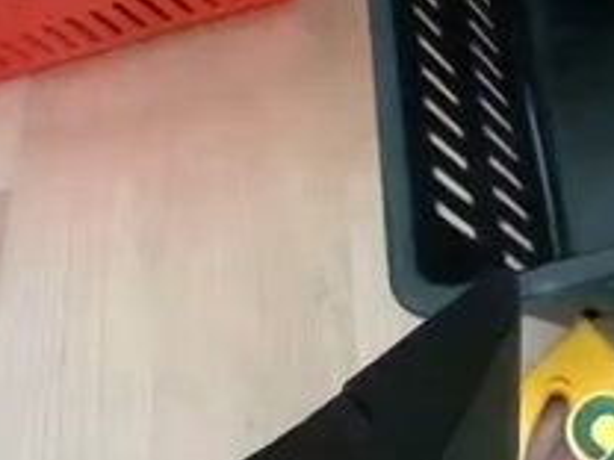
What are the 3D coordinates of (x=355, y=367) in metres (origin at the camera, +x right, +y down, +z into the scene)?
(0.011, 0.028, 0.205)

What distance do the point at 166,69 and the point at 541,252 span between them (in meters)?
0.13

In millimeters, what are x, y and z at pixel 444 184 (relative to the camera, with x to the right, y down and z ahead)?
(22, -7, 152)

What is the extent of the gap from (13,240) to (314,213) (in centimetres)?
8.4

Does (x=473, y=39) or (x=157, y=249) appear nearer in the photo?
(x=473, y=39)

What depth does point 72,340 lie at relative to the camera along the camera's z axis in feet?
0.80

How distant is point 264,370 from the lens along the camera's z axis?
215mm

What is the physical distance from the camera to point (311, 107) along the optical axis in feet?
0.79

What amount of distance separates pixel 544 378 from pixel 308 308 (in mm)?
74

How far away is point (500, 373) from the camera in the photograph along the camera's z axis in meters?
0.08

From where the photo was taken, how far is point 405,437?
0.07m

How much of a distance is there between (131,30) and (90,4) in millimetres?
16

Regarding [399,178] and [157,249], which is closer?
[399,178]

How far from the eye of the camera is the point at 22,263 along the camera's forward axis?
10.30 inches

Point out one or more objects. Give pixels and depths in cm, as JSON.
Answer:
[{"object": "table", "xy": [36, 290], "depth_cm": 25.5}]

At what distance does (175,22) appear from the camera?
0.26 m

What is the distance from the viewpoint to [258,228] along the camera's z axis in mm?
232
